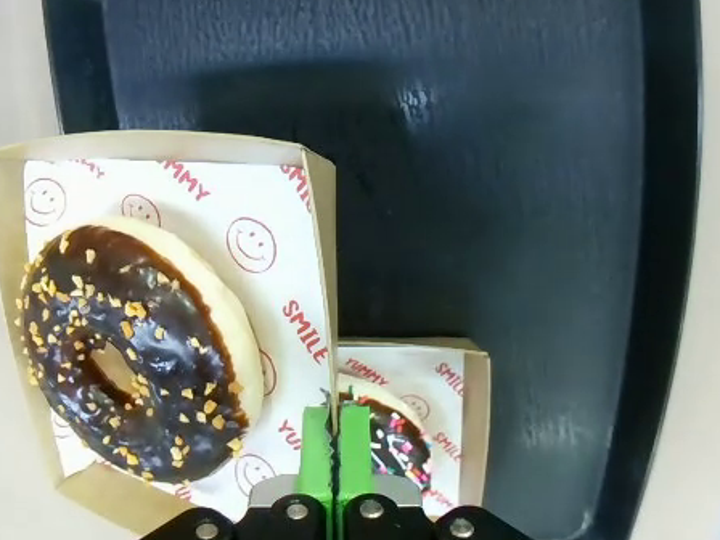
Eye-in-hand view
What depth would a depth sensor at the camera report for the point at (642, 155)? -> 0.239 meters
Say the depth of the point at (429, 386). -> 0.289 meters
depth of the point at (577, 327) -> 0.274 meters
Between the point at (108, 52) and the point at (642, 155), how far is it? -> 0.257 meters
How far away does the point at (450, 229) sit from the point where this was shot? -> 0.265 meters
Do you think the point at (372, 503) or the point at (108, 52) is closer to the camera? -> the point at (372, 503)
From the camera, how far is the point at (344, 309)? -> 0.287 meters
Not the pixel distance, the real one: how far is the point at (344, 309) from the point at (429, 386)? -> 0.058 meters
